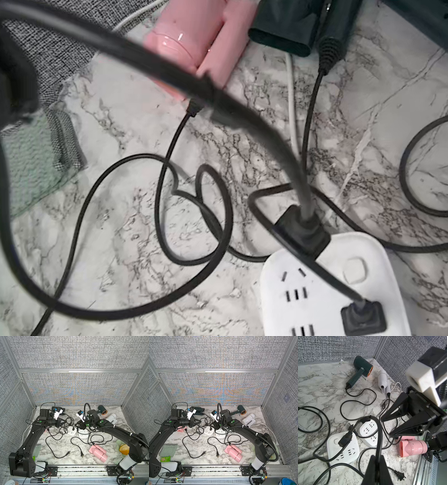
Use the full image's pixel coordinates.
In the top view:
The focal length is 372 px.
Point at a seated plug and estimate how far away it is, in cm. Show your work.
Pixel: (362, 317)
Endpoints: (342, 322), (384, 314)
Size in pixels = sqrt((384 - 342)**2 + (322 - 314)**2) = 43 px
Actual size ~ 2.7 cm
Depth = focal length * actual size / size in pixels = 372 * 2.7 / 43 = 23.4 cm
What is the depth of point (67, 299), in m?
0.372
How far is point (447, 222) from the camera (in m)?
0.293
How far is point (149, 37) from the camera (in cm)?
41.7
